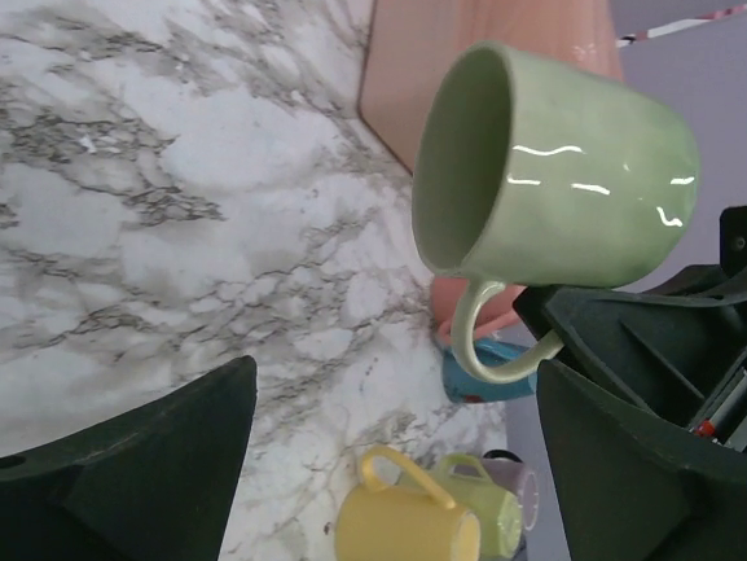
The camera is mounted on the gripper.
Does `assert z(the pale green mug at column 557, row 176) >= z(the orange mug at column 496, row 315)` pass, with z the distance along the camera's optical axis?
Answer:
no
If someone slid the orange mug at column 496, row 315 farther out on the gripper's same side, would it move right or left as seen by the camera?
Answer:
right
From the camera's view, if the gripper moved a little leftward, would the space between it and the orange mug at column 496, row 315 get smaller or larger?
Answer:
larger
Would a sideways shift to the camera's left take the gripper away from or toward the pale green mug at column 557, row 176?
Answer:
away from
